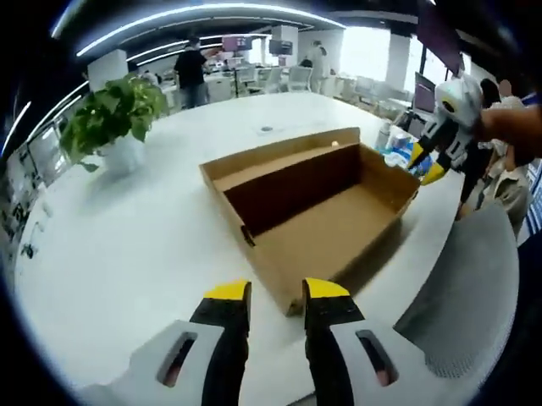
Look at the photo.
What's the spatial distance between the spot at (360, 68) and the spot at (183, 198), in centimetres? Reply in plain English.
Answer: The actual distance between the spot at (360, 68) and the spot at (183, 198) is close to 538.4 cm.
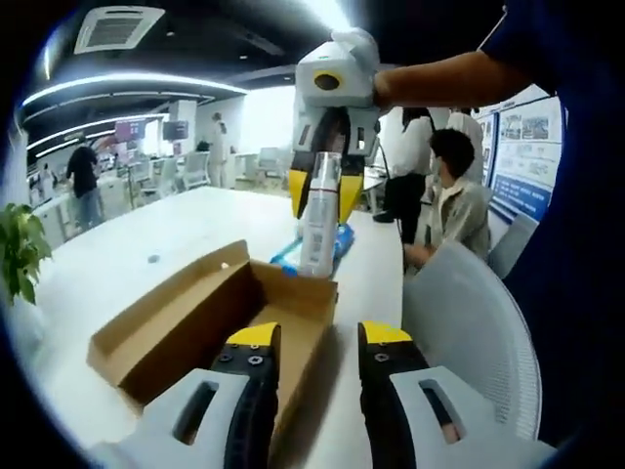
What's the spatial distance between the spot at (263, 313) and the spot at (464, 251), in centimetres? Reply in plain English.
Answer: The actual distance between the spot at (263, 313) and the spot at (464, 251) is close to 38.1 cm.
